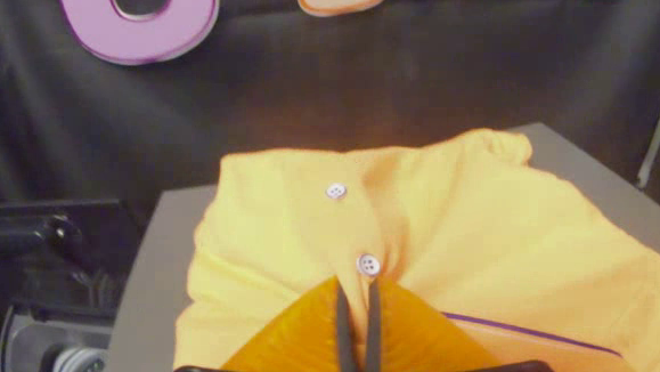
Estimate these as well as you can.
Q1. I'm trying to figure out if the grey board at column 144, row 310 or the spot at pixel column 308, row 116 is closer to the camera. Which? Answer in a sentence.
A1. The nearer to the camera, of the grey board at column 144, row 310 and the spot at pixel column 308, row 116, is the grey board at column 144, row 310.

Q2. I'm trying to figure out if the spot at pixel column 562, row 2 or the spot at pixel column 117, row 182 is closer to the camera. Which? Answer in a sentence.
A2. The nearer to the camera, of the spot at pixel column 562, row 2 and the spot at pixel column 117, row 182, is the spot at pixel column 562, row 2.

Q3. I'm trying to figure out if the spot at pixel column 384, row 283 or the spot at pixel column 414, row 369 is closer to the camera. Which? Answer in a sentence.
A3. The nearer to the camera, of the spot at pixel column 384, row 283 and the spot at pixel column 414, row 369, is the spot at pixel column 414, row 369.

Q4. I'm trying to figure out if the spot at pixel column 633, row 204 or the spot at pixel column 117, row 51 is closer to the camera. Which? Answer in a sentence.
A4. The nearer to the camera, of the spot at pixel column 633, row 204 and the spot at pixel column 117, row 51, is the spot at pixel column 633, row 204.

